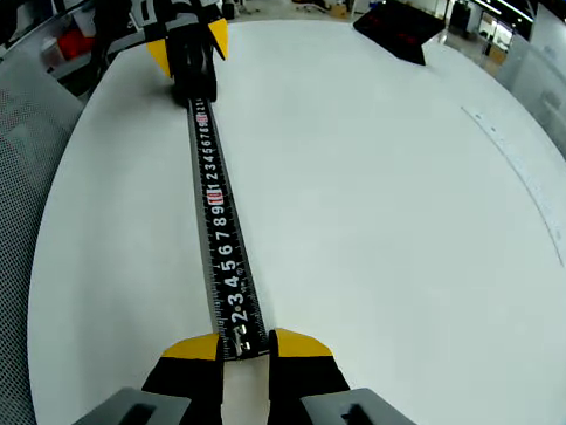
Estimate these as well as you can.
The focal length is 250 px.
I'm about to grab the black tape measure at x=235, y=304. How wide is it, in m?
=> Just about 0.023 m.
How far does the black tape measure at x=235, y=304 lie from the point of view of this shot, in m?
=> Roughly 0.123 m from the viewpoint.
